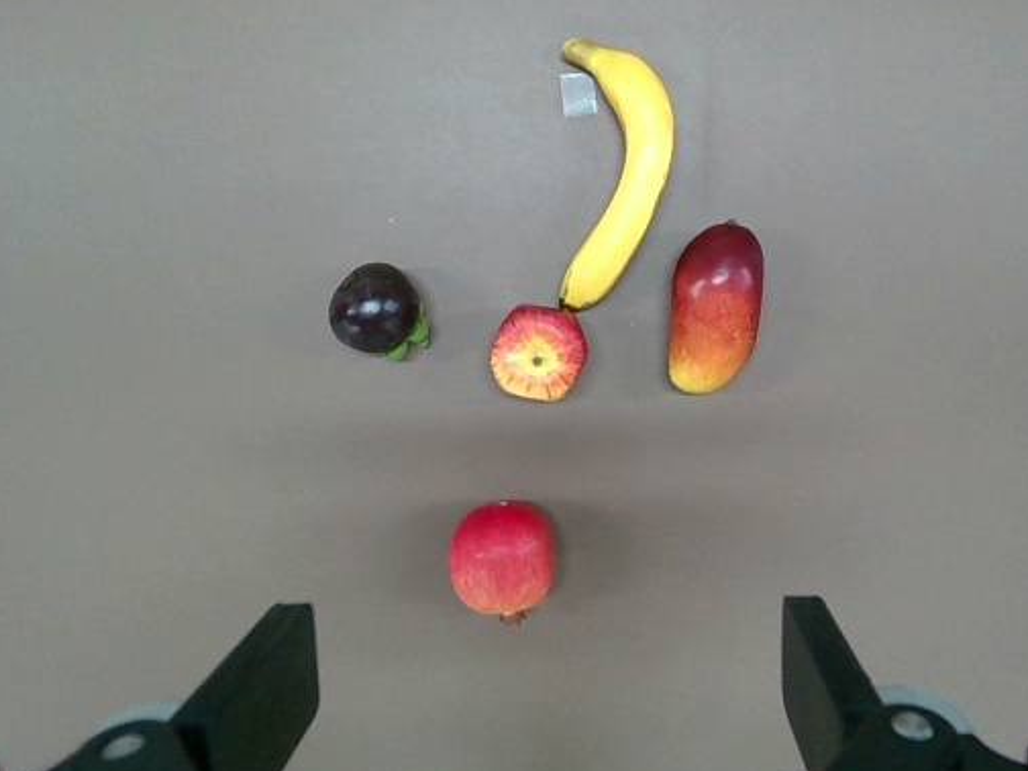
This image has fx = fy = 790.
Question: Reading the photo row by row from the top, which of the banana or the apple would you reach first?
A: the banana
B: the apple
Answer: A

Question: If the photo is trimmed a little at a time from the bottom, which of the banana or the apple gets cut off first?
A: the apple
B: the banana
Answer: A

